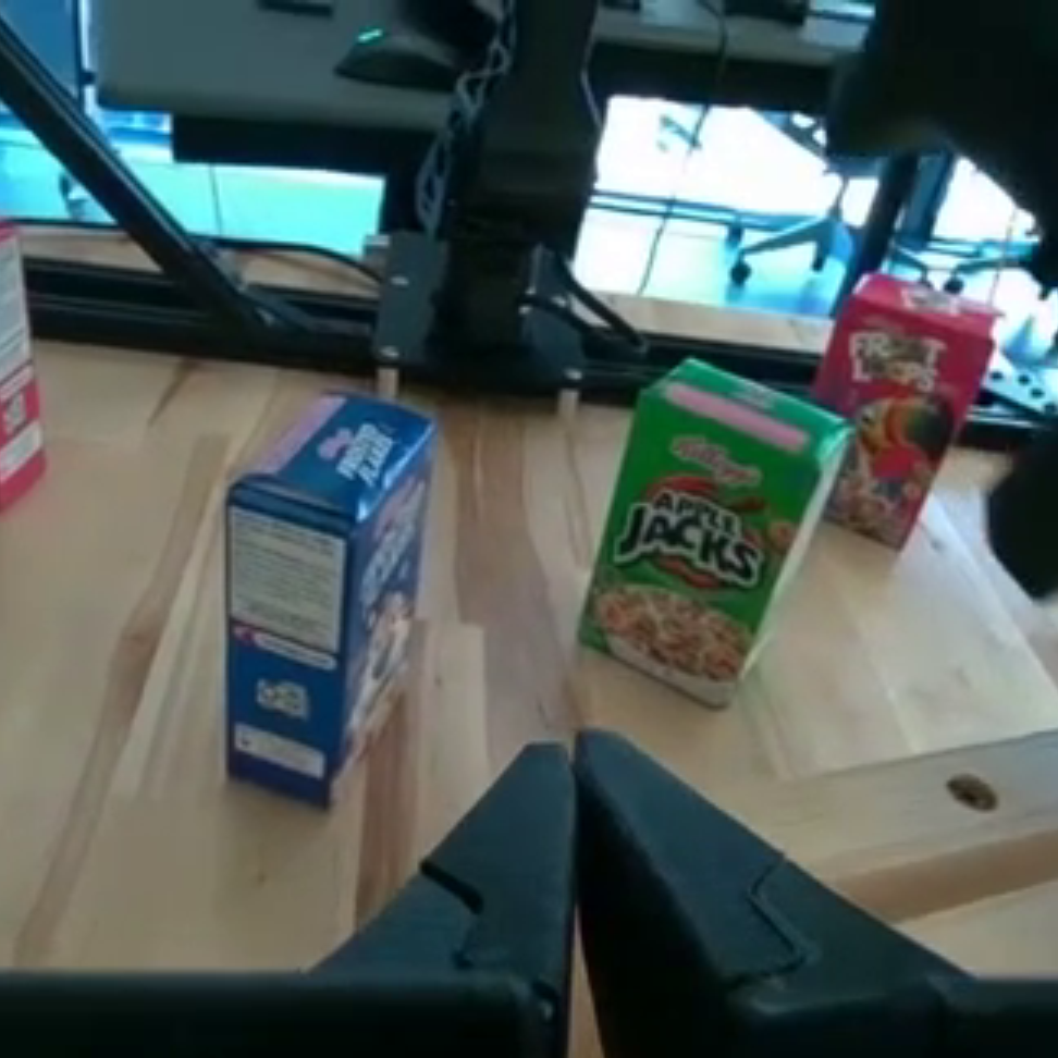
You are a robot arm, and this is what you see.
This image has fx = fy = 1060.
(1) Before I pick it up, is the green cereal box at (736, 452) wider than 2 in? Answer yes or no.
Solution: Yes.
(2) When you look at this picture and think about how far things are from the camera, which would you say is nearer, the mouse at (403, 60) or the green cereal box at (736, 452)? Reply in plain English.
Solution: In the depth comparison of the mouse at (403, 60) and the green cereal box at (736, 452), the closer one is the green cereal box.
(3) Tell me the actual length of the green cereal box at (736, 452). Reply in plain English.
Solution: The length of the green cereal box at (736, 452) is about 5.0 in.
